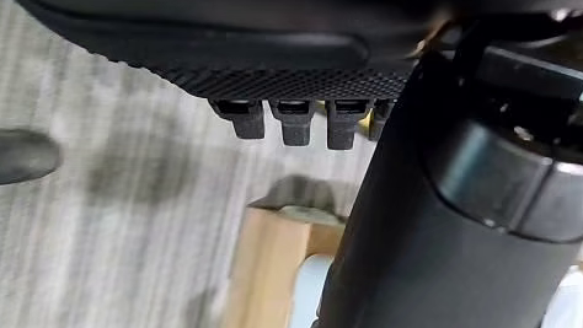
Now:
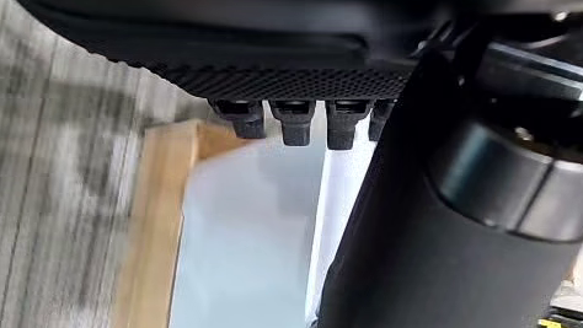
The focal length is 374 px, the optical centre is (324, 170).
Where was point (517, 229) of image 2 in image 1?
on the gripper
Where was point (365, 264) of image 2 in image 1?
on the gripper
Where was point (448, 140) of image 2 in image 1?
on the gripper
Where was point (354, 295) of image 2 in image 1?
on the gripper
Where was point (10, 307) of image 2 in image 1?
out of view
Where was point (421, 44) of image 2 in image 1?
on the gripper
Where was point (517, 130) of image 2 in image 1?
on the gripper
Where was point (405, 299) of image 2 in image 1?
on the gripper
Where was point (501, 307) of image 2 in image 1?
on the gripper
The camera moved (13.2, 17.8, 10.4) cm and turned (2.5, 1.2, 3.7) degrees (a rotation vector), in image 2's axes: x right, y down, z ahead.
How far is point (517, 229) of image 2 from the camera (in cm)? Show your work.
In image 1: it moves with the camera, so can't triangulate
Depth ≈ 6.1 cm
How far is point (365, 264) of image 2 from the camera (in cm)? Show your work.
In image 1: it moves with the camera, so can't triangulate
Depth ≈ 7.8 cm
